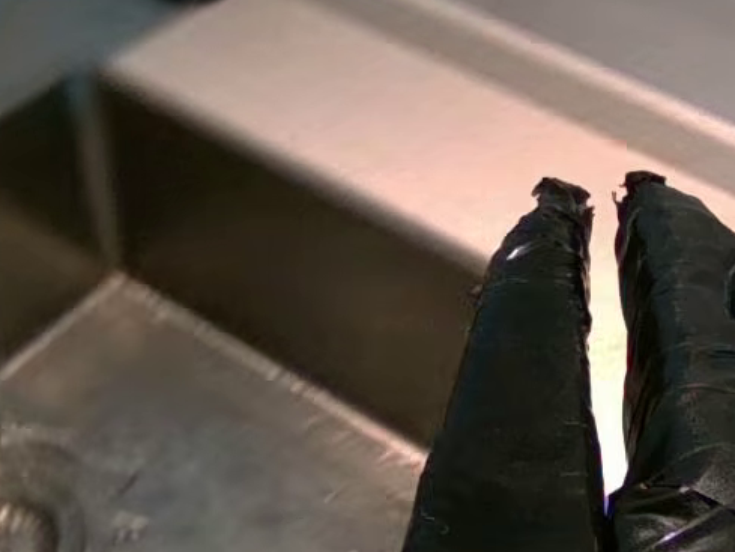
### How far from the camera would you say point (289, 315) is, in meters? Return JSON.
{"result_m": 0.761}

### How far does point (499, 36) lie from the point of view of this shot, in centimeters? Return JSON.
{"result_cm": 71.1}

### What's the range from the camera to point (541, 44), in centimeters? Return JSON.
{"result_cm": 70.3}

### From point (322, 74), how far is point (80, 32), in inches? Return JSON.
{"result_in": 6.9}

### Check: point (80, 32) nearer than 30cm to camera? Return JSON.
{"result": false}

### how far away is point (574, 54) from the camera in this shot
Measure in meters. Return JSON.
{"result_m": 0.693}

